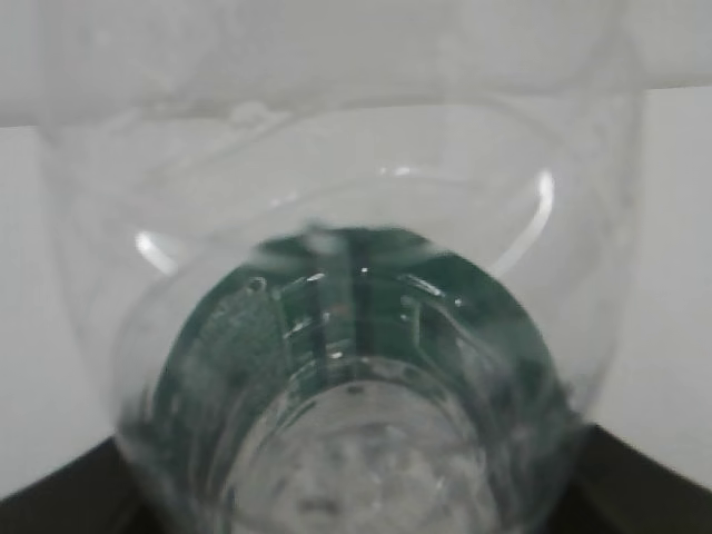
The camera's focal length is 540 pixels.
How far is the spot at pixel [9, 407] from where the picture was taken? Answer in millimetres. 197 mm
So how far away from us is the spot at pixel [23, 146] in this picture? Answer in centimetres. 36.9 cm
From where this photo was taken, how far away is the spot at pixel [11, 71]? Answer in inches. 15.3 in
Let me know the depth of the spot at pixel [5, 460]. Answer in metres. 0.180 m
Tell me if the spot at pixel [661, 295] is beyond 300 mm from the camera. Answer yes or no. no
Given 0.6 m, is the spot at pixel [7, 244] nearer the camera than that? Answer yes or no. yes
